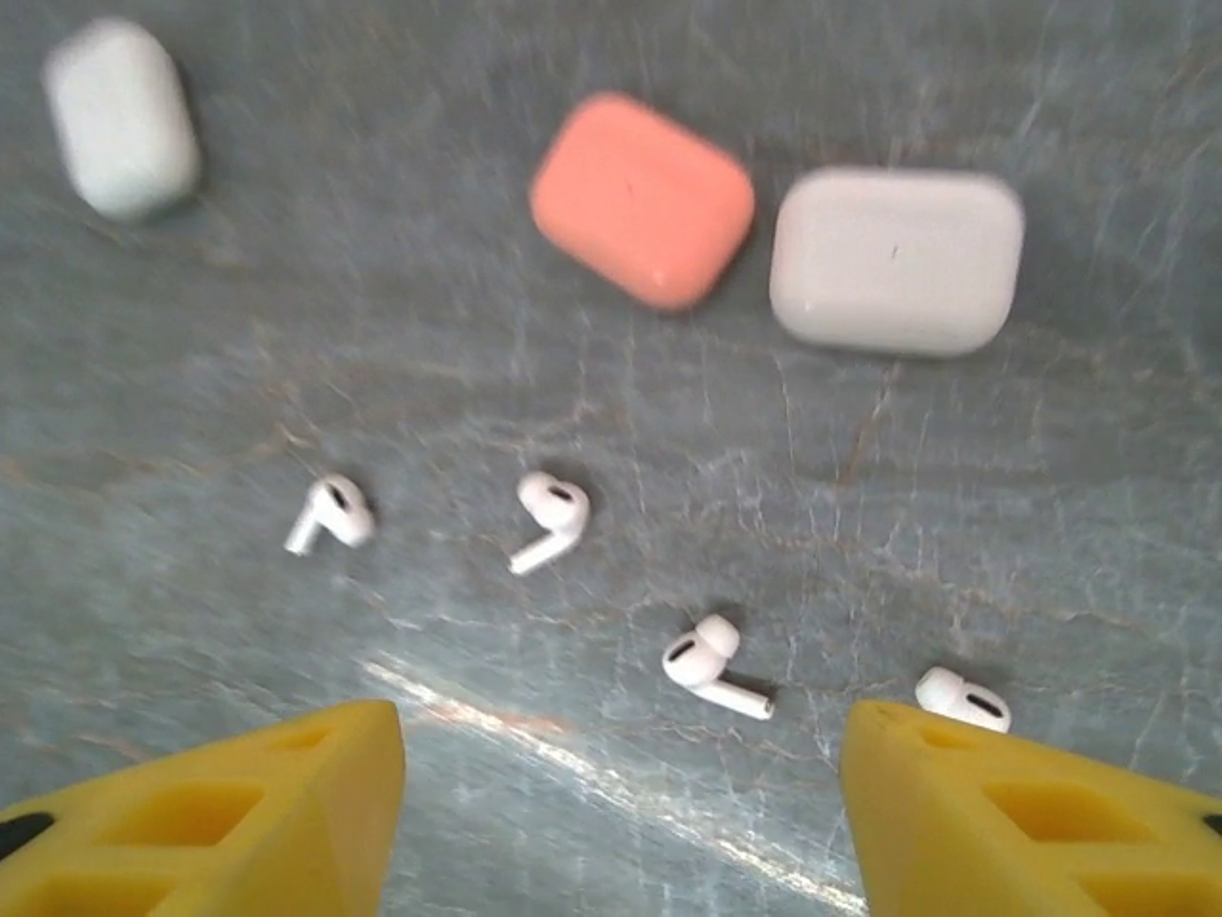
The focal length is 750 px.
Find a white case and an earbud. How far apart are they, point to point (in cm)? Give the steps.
White case: at (898, 262), depth ~ 18.3 cm
Earbud: at (694, 660), depth ~ 20.1 cm
Gap in the image plane ~ 11.3 cm
Depth gap = 20.1 - 18.3 = 1.8 cm
Straight-line distance = sqrt(gap in the image plane**2 + depth gap**2) = sqrt(11.3**2 + 1.8**2) = 11.4 cm
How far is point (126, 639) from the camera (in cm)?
26.6
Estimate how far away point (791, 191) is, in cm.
20.8
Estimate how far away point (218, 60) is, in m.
0.26
